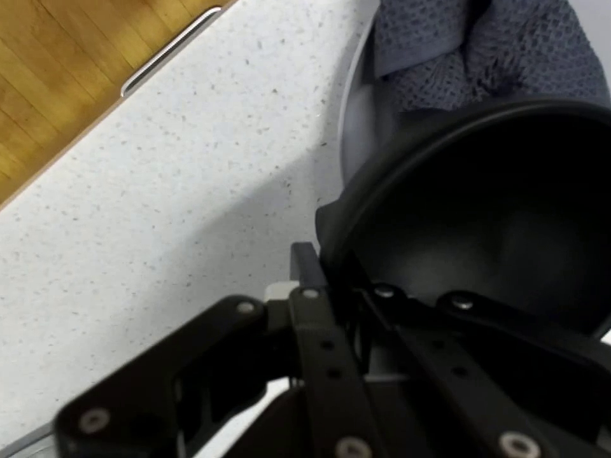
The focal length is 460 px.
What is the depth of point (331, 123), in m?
0.265
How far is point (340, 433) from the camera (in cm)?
7.2
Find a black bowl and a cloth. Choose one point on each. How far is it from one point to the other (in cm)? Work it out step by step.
Black bowl: at (489, 207), depth ~ 18.8 cm
Cloth: at (466, 51), depth ~ 22.5 cm
Gap across the image ~ 7.7 cm
Depth gap = 22.5 - 18.8 = 3.7 cm
Distance = sqrt(gap across the image**2 + depth gap**2) = sqrt(7.7**2 + 3.7**2) = 8.5 cm
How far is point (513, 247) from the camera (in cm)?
19.2
